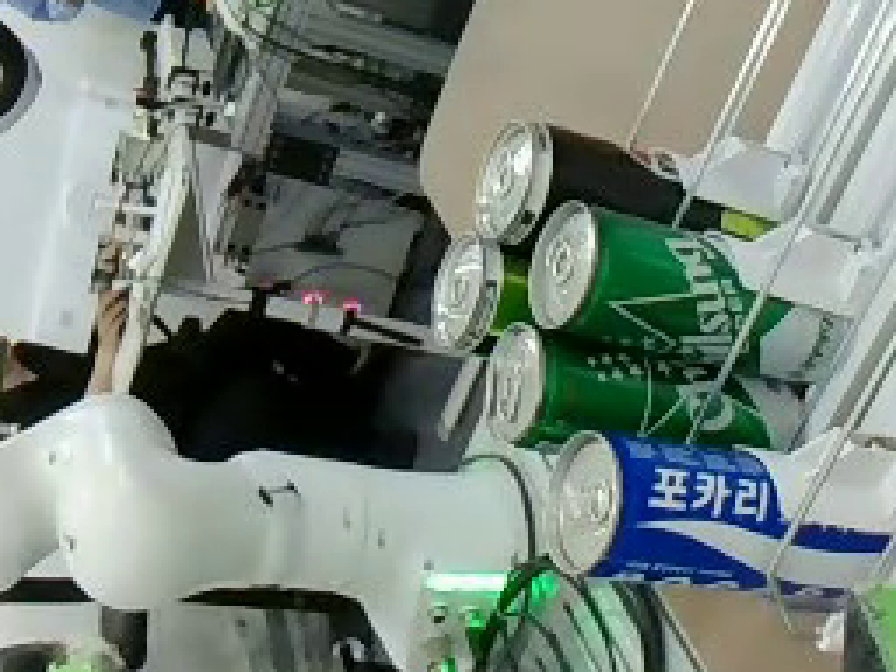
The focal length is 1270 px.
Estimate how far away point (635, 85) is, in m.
0.776
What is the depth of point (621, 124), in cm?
77.9
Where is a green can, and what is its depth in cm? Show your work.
Location: (624, 285)
Opposite edges: (673, 358), (705, 236)
Apparent span = sqrt((705 - 673)^2 + (358 - 236)^2) = 126 px
Physical span: about 5.0 cm
Distance from the camera = focal length * physical span / apparent span = 1270 * 5.0 / 126 = 50.4 cm
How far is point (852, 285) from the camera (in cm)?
53.3
